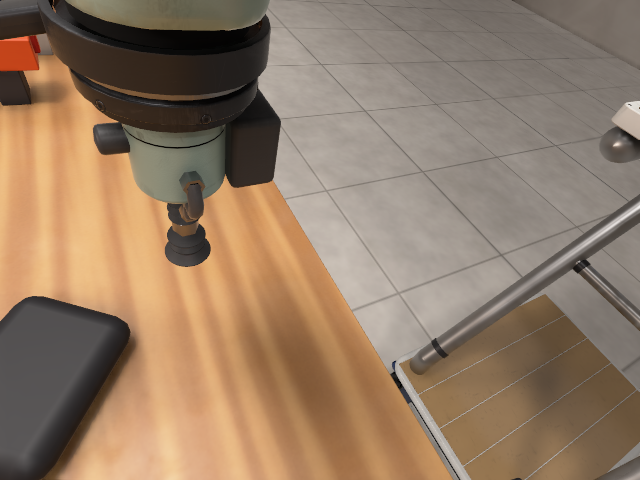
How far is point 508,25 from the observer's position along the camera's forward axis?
4339mm

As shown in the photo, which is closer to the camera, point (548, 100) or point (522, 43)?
point (548, 100)

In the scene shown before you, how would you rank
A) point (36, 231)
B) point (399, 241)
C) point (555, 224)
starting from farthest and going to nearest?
point (555, 224), point (399, 241), point (36, 231)

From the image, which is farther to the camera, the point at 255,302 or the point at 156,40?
the point at 255,302

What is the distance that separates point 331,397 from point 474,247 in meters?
1.52

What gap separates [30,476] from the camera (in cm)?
24.8

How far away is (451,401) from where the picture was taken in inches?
41.15

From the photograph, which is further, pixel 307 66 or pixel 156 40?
pixel 307 66

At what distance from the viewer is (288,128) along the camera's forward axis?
79.92 inches

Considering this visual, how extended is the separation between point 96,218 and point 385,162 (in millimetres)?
1731

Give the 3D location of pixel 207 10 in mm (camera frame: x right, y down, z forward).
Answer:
(-29, -59, 97)

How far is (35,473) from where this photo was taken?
0.25 m

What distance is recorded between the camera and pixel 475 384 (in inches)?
43.07

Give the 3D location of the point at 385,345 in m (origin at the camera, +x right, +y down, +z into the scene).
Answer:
(0.223, 0.360, 1.279)

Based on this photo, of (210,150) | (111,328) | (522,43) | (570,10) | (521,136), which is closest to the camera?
(210,150)

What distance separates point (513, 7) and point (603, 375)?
17.840 feet

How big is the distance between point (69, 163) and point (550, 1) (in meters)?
6.21

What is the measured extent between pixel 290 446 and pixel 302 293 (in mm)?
153

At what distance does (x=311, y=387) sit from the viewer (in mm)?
349

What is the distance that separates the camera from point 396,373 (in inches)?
42.54

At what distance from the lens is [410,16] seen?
149.91 inches

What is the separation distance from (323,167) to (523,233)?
1034 mm

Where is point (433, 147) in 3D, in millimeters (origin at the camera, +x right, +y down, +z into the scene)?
(667, -544, 2203)
